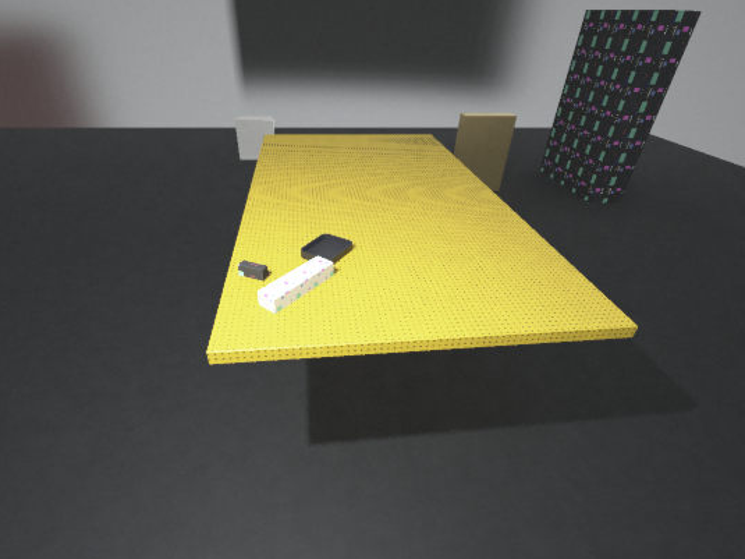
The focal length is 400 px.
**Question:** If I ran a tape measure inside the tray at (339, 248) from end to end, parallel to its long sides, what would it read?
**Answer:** 0.099 m.

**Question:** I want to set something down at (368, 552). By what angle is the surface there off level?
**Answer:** 0 deg.

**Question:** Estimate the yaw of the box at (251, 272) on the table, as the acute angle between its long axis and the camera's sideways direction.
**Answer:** 18 deg.

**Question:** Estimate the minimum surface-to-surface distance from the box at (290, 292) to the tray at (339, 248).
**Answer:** 0.017 m.

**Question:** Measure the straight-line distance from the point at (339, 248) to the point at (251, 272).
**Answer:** 0.221 m.

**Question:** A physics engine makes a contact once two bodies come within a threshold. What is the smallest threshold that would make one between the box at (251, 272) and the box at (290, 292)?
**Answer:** 0.053 m.

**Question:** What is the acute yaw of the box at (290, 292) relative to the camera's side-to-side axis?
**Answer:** 55 deg.

